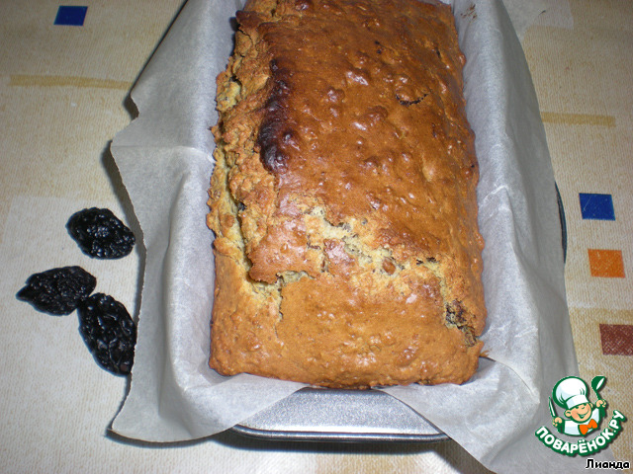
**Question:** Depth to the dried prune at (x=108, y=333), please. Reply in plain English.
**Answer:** Roughly 29.2 centimetres.

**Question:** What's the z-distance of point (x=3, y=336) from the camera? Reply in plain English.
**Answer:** 30.3 centimetres.

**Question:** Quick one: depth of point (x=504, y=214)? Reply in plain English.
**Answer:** Its depth is about 26.3 centimetres.

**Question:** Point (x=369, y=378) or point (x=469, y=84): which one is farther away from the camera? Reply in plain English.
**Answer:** That would be point (x=469, y=84).

